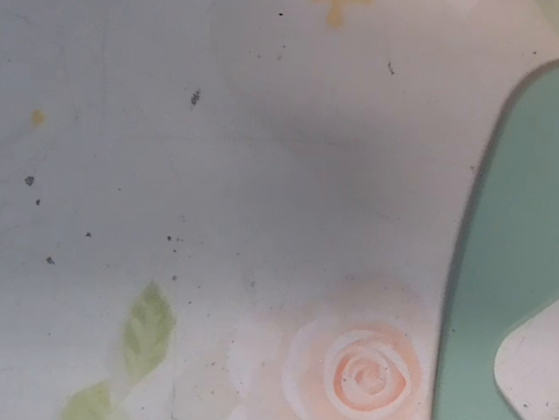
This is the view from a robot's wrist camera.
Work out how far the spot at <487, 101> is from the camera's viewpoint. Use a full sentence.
The camera is separated from the spot at <487, 101> by 20.9 centimetres.

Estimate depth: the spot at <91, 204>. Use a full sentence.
The spot at <91, 204> appears at a camera distance of 22.4 centimetres.

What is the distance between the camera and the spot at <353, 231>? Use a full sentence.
Along the camera's viewing axis, the spot at <353, 231> is 21.1 centimetres out.

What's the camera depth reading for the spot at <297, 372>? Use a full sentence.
The spot at <297, 372> has a depth from the camera of 21.0 centimetres.

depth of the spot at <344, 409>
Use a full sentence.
The spot at <344, 409> lies at roughly 20.6 centimetres from the camera.

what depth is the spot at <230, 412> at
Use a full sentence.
In camera coordinates, the spot at <230, 412> has a depth of 21.1 centimetres.

